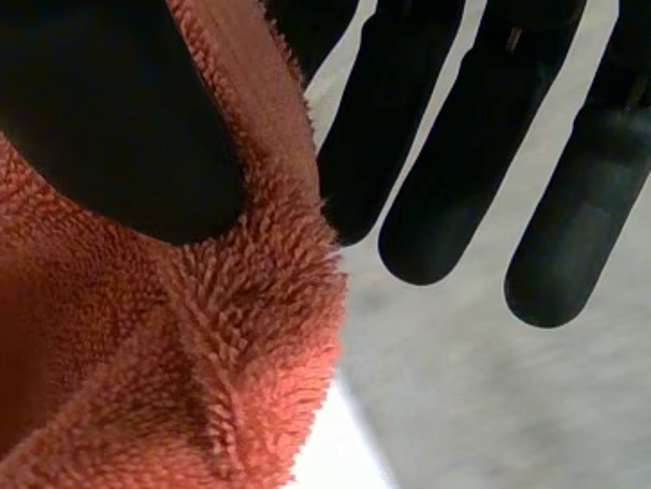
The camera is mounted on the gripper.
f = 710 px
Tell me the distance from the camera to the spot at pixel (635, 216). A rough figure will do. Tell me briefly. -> Roughly 597 millimeters.
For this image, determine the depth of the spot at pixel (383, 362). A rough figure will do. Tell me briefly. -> I'd say 702 millimeters.
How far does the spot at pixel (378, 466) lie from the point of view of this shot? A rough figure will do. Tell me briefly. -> The depth is 695 millimeters.
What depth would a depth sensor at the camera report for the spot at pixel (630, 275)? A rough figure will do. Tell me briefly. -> The spot at pixel (630, 275) sits about 599 millimeters away.
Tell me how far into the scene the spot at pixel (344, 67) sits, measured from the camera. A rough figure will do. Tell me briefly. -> About 714 millimeters from the camera.
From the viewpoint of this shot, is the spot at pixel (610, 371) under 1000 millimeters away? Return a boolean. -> True
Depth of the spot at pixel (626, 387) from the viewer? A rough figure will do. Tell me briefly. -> It's 602 millimeters away.
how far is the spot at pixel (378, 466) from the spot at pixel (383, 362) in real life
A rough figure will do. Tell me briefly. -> I'd say 105 millimeters.
